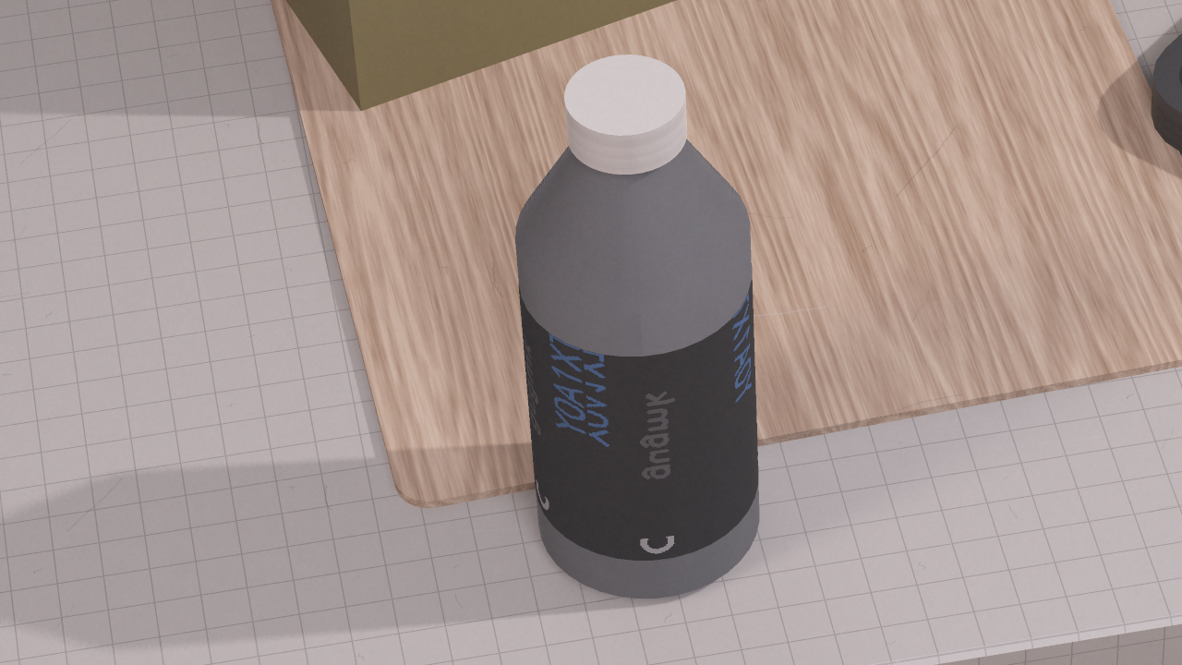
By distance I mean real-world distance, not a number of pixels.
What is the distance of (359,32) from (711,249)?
0.23 meters

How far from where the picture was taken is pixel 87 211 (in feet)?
4.40

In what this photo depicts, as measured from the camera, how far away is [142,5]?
1.41m

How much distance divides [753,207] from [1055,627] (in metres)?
0.18

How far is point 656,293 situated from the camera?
1.14 metres

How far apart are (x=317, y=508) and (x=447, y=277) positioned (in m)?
0.09

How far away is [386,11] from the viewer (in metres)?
1.34

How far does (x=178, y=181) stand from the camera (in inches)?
53.08

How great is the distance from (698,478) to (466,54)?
222 millimetres

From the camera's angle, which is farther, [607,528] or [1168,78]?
[1168,78]

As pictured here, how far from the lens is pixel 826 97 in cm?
135.7

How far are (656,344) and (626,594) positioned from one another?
0.307ft

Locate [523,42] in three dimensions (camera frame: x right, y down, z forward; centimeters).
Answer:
(-2.0, -8.7, 137.4)

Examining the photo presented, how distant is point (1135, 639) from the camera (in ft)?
3.97

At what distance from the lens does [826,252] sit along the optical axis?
4.297 ft

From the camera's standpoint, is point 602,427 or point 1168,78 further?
point 1168,78

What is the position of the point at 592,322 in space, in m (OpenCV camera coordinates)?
(0.000, -0.002, 1.149)

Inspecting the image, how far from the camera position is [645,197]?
3.730 feet

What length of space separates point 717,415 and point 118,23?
0.30m

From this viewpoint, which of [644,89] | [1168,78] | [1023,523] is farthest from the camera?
[1168,78]

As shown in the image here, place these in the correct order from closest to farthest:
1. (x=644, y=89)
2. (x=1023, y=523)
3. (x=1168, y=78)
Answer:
1. (x=644, y=89)
2. (x=1023, y=523)
3. (x=1168, y=78)

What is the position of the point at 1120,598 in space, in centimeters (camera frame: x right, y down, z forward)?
(14.0, 7.0, 121.5)
